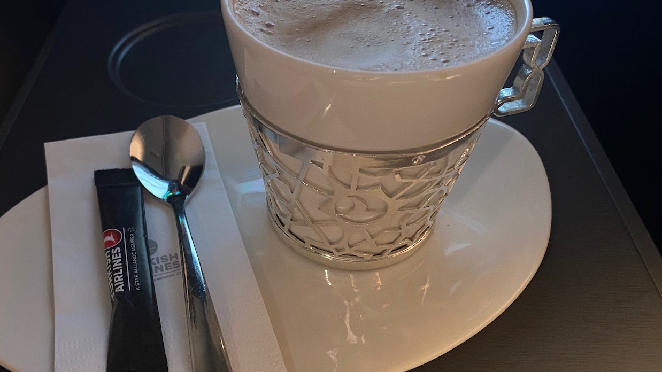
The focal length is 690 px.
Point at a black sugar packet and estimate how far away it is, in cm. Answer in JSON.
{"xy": [129, 285], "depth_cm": 22.2}
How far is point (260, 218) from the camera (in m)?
0.256
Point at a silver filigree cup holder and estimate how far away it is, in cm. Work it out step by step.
Position in the image: (375, 182)
Edge pixels: (276, 227), (555, 43)
Apparent size = sqrt((555 - 276)^2 + (227 - 43)^2) = 334 px
Real size ≈ 10.6 cm
Depth = focal length * real size / apparent size = 690 * 10.6 / 334 = 21.9 cm
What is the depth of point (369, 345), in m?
0.216
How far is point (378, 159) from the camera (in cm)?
19.6
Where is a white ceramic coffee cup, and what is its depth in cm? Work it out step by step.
Position in the image: (373, 91)
Edge pixels: (238, 77), (517, 55)
Apparent size = sqrt((517 - 238)^2 + (77 - 55)^2) = 280 px
Real size ≈ 7.6 cm
Depth = focal length * real size / apparent size = 690 * 7.6 / 280 = 18.7 cm
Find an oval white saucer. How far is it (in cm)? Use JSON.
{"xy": [296, 287], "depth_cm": 23.3}
